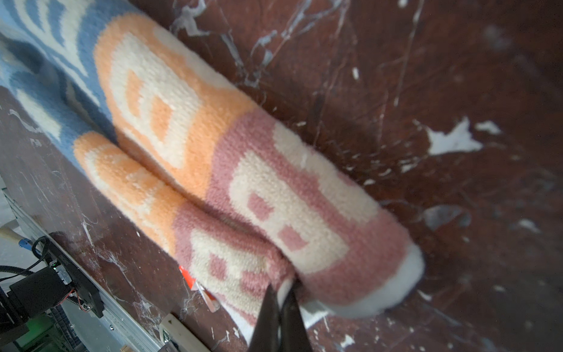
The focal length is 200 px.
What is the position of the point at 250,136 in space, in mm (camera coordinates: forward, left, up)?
(65, 10, 12)

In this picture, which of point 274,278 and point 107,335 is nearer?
point 274,278

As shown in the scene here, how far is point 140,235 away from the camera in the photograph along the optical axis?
17.9 cm

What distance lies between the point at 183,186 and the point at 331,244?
0.218 feet

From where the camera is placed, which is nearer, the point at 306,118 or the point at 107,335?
the point at 306,118

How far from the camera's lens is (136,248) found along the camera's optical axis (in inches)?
7.63

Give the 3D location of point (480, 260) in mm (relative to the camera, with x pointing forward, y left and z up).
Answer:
(65, -63, -25)

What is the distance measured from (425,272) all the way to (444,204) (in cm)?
2.6

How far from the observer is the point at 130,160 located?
10.1 centimetres

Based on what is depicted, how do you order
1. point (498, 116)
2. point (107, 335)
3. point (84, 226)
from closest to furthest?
point (498, 116), point (84, 226), point (107, 335)

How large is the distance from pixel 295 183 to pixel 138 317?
1.102 feet

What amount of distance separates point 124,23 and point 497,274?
149 millimetres

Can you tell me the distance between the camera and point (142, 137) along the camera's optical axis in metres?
0.088

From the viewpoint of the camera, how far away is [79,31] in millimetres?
79

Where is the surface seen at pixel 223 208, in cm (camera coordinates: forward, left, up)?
(8.4, 2.4, -1.3)

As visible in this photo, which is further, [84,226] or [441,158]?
[84,226]

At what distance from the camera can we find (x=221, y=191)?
0.253 ft

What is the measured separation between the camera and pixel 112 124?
104 millimetres

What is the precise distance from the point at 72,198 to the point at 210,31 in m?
0.284

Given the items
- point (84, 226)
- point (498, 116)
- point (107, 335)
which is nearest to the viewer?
point (498, 116)

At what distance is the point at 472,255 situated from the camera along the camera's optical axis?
6.6cm

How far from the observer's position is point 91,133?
0.102 metres
